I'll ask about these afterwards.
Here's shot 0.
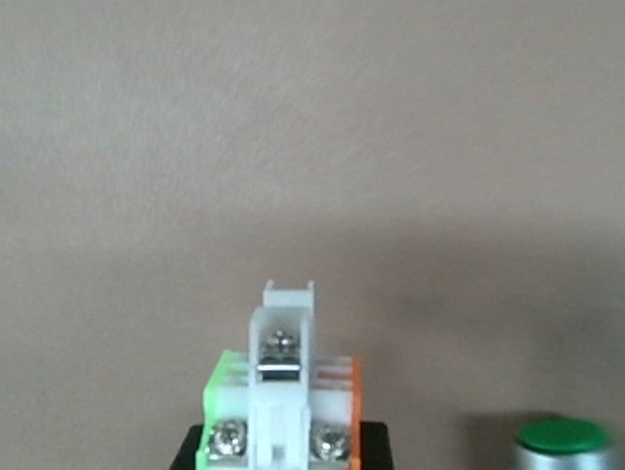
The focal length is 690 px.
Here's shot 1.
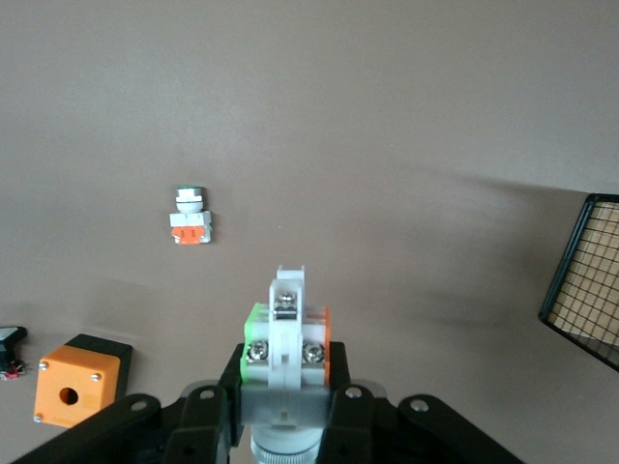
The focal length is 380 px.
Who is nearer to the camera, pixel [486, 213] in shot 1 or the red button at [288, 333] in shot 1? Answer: Of pixel [486, 213] in shot 1 and the red button at [288, 333] in shot 1, the lower depth value goes to the red button at [288, 333] in shot 1.
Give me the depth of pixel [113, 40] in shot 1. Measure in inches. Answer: The distance from the camera to pixel [113, 40] in shot 1 is 15.8 in.
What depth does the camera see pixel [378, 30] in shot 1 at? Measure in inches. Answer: From the lens, pixel [378, 30] in shot 1 is about 15.5 in away.
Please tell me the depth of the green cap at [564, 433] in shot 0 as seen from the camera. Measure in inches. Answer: Looking through the camera, the green cap at [564, 433] in shot 0 is about 7.7 in away.
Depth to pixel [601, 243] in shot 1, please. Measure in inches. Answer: The depth of pixel [601, 243] in shot 1 is 16.2 in.
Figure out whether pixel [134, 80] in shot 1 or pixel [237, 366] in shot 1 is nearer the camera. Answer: From the camera's viewpoint, the closer of pixel [237, 366] in shot 1 and pixel [134, 80] in shot 1 is pixel [237, 366] in shot 1.
